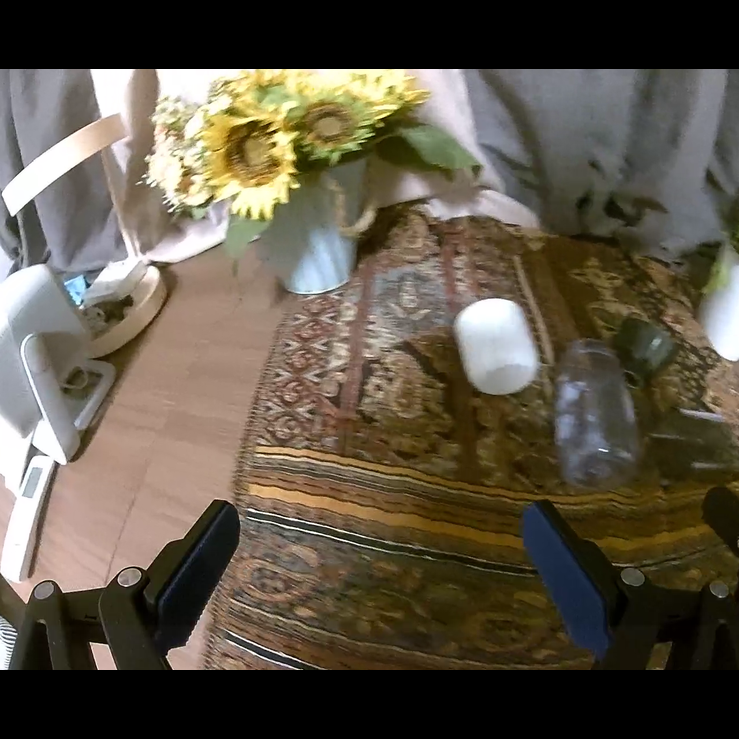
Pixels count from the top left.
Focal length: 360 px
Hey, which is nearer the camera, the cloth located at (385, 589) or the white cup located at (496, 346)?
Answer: cloth
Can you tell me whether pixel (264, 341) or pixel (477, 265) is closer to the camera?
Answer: pixel (264, 341)
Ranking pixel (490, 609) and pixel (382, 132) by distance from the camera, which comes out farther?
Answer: pixel (382, 132)
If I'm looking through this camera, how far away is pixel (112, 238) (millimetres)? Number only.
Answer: 508
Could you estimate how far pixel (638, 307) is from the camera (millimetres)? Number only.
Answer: 397
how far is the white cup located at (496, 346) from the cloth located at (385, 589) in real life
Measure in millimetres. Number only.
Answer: 207
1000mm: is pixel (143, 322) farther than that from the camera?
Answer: no
